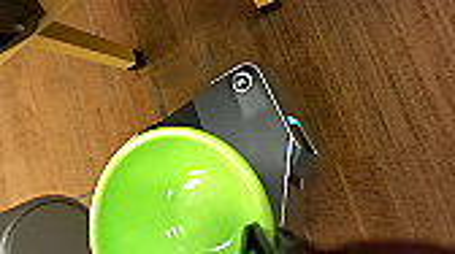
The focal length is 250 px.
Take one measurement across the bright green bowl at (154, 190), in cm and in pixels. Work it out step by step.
Physical size ≈ 10.3 cm
Edges: (96, 190), (261, 190)
Apparent size = 261 - 96 = 165 px
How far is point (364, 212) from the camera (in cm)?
81.0
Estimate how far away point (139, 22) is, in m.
1.20
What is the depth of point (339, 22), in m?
0.81
